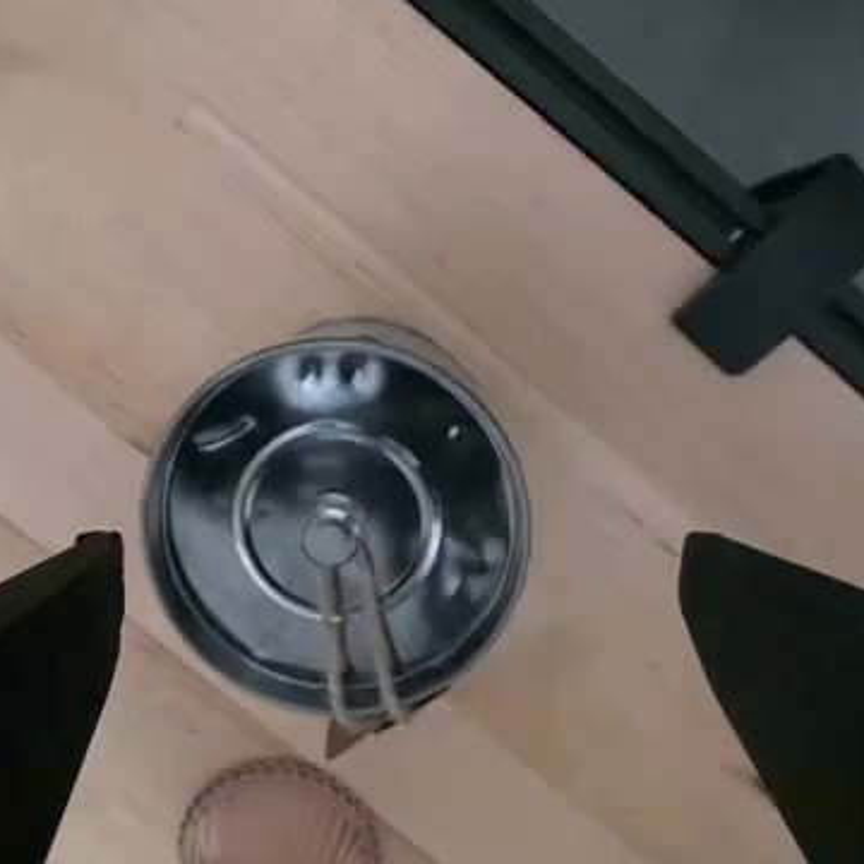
1. Is the silvery candle stick holder at [337, 553] within a radius of 8 centimeters around the gripper fingertips? Return a boolean.
true
